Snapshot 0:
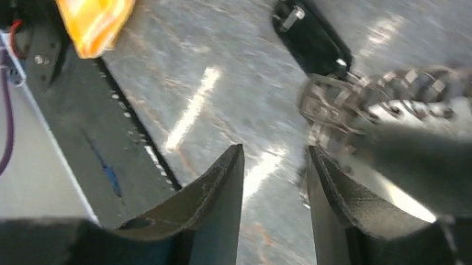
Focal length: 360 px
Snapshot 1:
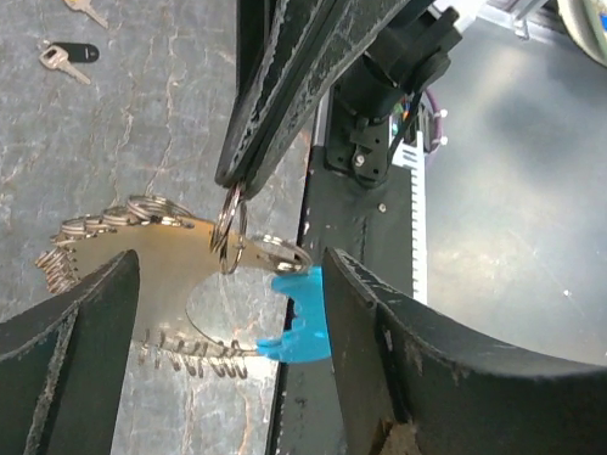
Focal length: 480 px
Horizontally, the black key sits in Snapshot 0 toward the right.
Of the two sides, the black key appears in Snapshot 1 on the left.
